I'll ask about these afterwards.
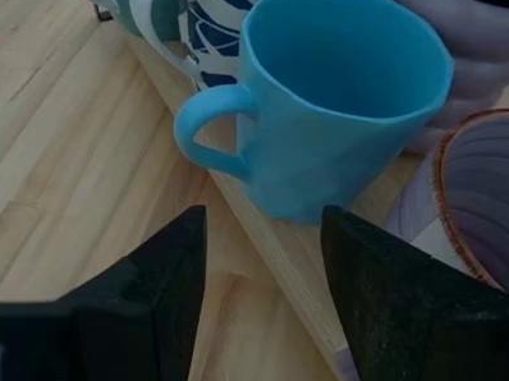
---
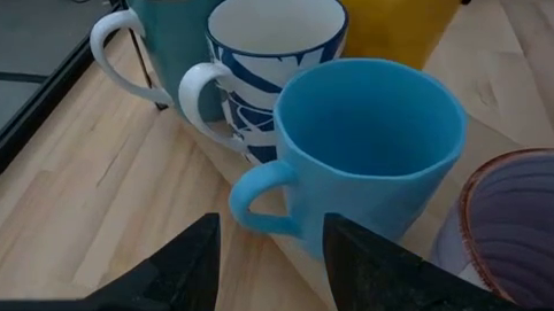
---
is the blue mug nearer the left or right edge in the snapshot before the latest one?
right
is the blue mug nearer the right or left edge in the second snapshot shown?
right
